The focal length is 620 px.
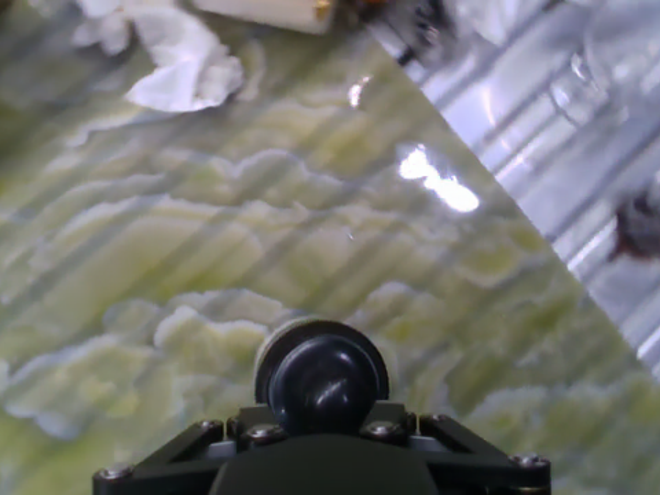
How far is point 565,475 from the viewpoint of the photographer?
1.406 ft

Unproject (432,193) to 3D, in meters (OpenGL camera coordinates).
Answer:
(0.070, 0.037, -0.423)

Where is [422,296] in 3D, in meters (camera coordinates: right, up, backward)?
(0.063, -0.033, -0.419)

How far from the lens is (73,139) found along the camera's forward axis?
390 mm

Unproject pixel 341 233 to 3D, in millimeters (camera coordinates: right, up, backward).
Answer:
(8, 10, -412)

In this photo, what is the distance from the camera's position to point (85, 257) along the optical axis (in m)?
0.389

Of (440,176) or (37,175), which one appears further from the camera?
(440,176)

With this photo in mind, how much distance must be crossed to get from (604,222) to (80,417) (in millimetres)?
373

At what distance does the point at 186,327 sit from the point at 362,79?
20.1 cm

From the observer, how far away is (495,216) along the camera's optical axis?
1.406 feet

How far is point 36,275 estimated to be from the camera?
1.260 ft

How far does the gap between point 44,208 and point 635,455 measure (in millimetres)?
429

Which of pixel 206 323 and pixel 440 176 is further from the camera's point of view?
pixel 440 176

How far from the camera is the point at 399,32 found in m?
0.419

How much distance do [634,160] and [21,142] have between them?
1.358 feet

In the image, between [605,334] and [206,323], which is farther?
[605,334]

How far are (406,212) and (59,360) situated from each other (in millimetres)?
239

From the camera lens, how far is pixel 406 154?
421 millimetres

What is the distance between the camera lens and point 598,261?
0.440m

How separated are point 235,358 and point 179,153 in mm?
136

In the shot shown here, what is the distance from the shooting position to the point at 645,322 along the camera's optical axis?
0.444 m
